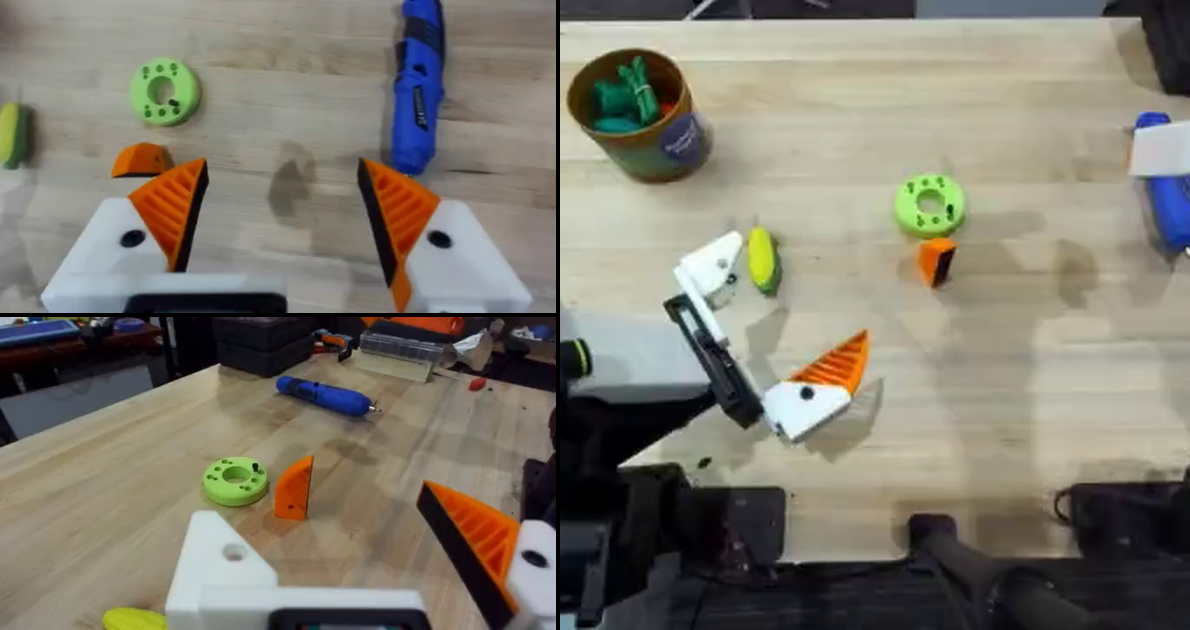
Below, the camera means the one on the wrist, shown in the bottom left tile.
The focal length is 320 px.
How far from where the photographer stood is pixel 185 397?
66.9 cm

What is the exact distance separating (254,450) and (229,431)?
0.077 metres

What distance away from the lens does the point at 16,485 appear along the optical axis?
433mm

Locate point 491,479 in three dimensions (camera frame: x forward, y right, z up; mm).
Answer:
(485, 331, -4)

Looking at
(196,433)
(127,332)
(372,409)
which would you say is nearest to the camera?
(196,433)

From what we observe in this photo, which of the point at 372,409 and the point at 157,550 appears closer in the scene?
the point at 157,550

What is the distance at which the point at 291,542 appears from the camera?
0.372 m

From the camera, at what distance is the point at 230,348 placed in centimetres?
77.7

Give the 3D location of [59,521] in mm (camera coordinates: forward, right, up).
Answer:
(383, -262, -54)

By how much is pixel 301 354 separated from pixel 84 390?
1.099 meters

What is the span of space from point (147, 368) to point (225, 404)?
1140 millimetres

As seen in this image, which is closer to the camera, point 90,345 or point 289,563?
point 289,563

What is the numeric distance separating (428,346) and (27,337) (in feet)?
4.634

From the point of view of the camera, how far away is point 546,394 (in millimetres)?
753

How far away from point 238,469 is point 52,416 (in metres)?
1.331

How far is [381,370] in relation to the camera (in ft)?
2.705

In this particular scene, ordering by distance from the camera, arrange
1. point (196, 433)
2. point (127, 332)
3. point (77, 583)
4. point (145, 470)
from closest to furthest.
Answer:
1. point (77, 583)
2. point (145, 470)
3. point (196, 433)
4. point (127, 332)

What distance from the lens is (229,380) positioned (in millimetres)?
750

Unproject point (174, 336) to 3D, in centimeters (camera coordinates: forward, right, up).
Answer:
(264.6, -84.8, 117.1)

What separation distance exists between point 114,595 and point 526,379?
1.447 meters

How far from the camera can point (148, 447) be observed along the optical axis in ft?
1.698

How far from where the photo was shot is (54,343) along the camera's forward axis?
1263 mm

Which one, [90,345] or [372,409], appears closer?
[372,409]
